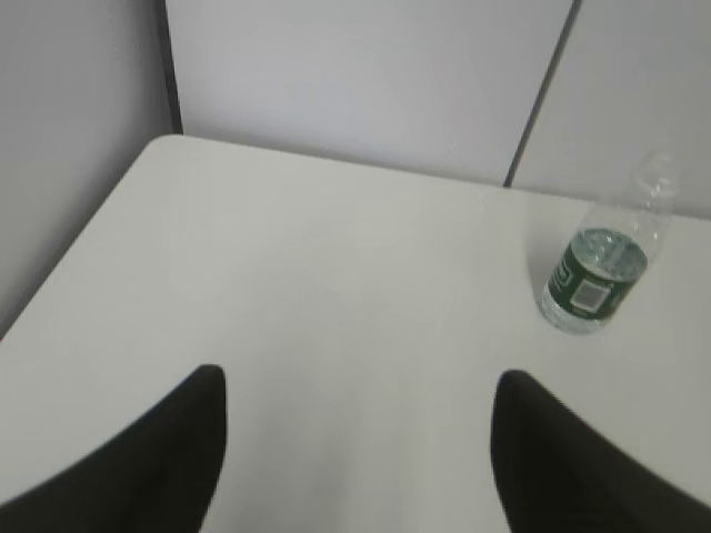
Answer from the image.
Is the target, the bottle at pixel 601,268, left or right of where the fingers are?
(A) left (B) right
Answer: B
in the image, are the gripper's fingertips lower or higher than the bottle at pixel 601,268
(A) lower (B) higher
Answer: A
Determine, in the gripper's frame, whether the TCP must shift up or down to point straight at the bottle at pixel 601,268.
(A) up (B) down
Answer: B
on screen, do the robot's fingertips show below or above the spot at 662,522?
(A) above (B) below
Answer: A
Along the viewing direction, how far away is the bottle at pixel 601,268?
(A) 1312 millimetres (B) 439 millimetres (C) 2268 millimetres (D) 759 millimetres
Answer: B
